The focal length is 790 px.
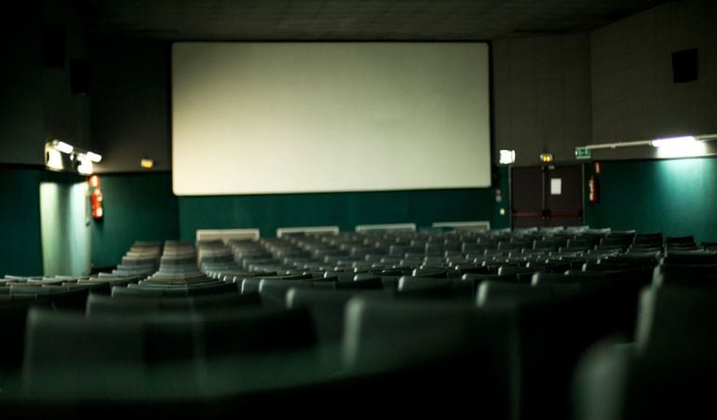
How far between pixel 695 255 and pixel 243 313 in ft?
20.0

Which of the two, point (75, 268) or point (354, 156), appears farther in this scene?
point (354, 156)

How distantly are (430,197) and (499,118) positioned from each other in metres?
3.42

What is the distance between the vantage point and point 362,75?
24828 millimetres

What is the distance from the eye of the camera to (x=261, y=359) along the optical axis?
1.36m

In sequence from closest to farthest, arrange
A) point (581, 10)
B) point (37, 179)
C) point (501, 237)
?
1. point (37, 179)
2. point (501, 237)
3. point (581, 10)

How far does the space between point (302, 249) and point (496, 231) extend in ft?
26.7

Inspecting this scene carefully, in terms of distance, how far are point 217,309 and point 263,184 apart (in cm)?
2156

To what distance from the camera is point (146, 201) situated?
2348 centimetres

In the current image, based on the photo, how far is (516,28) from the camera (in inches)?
931

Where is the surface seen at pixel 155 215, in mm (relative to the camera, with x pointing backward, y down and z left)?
(-23531, 166, 6026)

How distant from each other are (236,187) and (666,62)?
12.7 m

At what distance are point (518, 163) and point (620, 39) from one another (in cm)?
489

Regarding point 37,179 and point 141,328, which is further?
point 37,179

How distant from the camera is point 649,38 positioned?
21.2 m

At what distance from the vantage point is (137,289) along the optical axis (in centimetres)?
482

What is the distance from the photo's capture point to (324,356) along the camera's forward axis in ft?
4.34

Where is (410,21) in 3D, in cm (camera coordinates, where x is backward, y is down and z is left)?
(-2248, -535, -147)

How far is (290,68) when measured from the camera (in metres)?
24.4

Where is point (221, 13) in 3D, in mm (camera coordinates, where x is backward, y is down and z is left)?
(-20578, -5113, 3574)

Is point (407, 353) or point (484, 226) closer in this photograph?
point (407, 353)

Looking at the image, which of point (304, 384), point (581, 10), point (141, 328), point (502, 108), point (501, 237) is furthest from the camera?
point (502, 108)

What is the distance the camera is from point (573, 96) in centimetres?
2491
